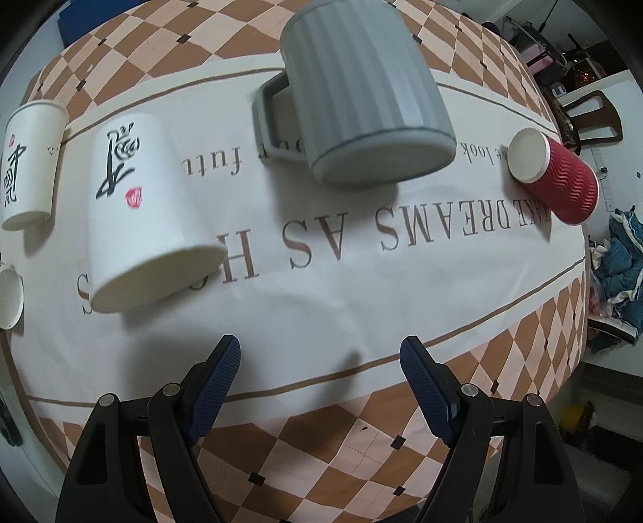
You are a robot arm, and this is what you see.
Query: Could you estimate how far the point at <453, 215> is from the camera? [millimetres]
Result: 173 mm.
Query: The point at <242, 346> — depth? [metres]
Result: 0.145 m.
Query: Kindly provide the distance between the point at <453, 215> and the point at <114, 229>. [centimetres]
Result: 21.3 cm.
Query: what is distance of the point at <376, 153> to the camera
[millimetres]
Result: 94 mm.
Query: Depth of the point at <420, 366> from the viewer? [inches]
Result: 3.2 in.
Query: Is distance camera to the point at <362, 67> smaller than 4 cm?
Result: No.
